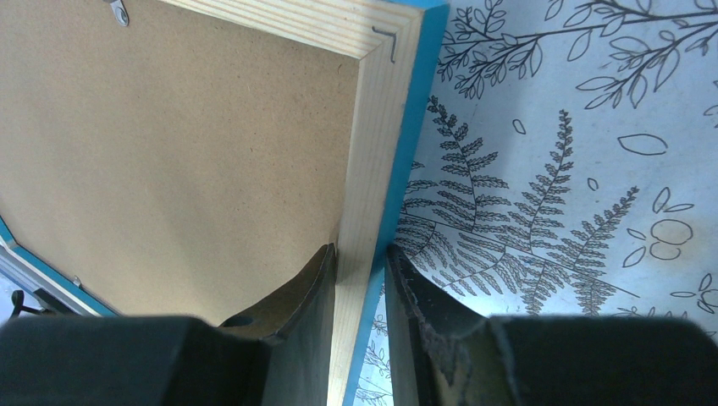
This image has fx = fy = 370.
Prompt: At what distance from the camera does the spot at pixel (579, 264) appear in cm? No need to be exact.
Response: I'd say 12 cm.

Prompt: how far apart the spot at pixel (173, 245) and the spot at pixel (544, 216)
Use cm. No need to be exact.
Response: The distance is about 20 cm.

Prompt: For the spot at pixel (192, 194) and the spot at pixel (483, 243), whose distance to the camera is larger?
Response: The spot at pixel (192, 194) is the farther one.

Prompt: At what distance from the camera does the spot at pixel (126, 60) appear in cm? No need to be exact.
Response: Depth: 16 cm.

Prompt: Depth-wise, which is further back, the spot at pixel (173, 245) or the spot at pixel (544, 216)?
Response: Looks like the spot at pixel (173, 245).

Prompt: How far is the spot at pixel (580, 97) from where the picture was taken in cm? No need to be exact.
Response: 9 cm.

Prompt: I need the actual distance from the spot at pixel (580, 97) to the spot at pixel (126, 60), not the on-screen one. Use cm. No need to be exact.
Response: I get 17 cm.

